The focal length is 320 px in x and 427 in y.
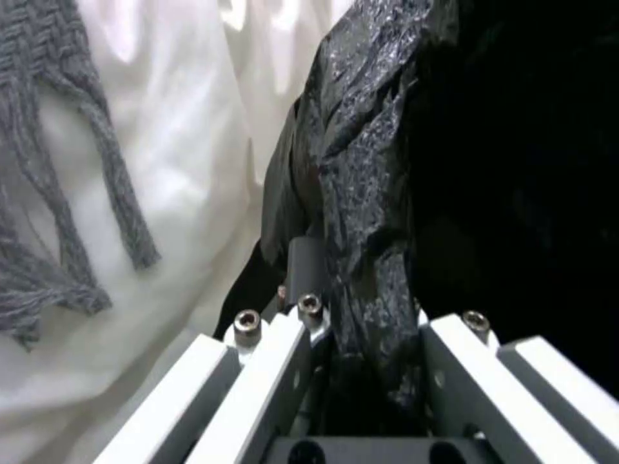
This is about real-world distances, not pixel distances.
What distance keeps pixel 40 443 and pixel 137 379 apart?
0.048 m

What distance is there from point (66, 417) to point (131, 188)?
96mm

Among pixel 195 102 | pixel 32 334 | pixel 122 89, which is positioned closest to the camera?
pixel 32 334

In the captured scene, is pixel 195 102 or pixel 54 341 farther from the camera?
pixel 195 102

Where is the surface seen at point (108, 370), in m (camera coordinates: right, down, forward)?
(-0.114, 0.059, 0.177)

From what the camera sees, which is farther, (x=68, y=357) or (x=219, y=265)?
(x=219, y=265)

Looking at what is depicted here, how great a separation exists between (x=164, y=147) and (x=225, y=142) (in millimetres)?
49

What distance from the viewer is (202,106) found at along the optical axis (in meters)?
0.217

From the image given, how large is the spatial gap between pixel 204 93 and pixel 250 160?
57 mm

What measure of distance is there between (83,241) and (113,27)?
8.9 centimetres

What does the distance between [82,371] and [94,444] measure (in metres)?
0.039

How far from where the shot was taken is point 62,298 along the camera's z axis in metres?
0.155

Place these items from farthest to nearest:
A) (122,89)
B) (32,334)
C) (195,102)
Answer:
(195,102)
(122,89)
(32,334)

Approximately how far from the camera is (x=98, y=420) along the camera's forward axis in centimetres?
17.8

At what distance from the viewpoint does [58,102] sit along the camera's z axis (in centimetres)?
15.4

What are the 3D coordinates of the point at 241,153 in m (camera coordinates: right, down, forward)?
(-0.054, -0.047, 0.251)

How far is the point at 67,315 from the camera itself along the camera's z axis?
0.157 meters

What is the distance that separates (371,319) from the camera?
0.299ft

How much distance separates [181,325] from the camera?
0.219 meters

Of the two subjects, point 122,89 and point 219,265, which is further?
point 219,265

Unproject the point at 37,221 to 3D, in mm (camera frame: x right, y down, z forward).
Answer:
(-129, -4, 148)

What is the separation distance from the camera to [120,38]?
0.175 meters

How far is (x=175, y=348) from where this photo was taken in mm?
220
